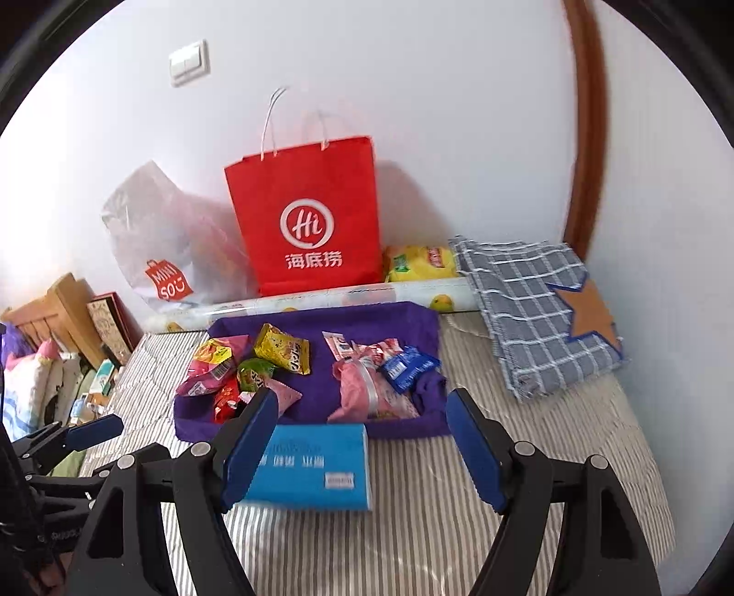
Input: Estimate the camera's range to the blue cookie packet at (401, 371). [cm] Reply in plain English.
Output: From the viewpoint of this photo, the blue cookie packet at (401, 371) is 33.6 centimetres away.
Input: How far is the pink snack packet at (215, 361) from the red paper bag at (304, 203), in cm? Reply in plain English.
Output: The pink snack packet at (215, 361) and the red paper bag at (304, 203) are 25.8 centimetres apart.
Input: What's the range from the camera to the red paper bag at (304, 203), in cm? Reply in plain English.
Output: In this image, the depth of the red paper bag at (304, 203) is roughly 39.5 centimetres.
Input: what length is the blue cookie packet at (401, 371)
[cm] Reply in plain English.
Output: The object referred to as the blue cookie packet at (401, 371) is roughly 5.6 centimetres long.
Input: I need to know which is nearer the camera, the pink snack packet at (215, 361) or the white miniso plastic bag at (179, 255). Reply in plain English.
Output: The nearer to the camera, of the pink snack packet at (215, 361) and the white miniso plastic bag at (179, 255), is the pink snack packet.
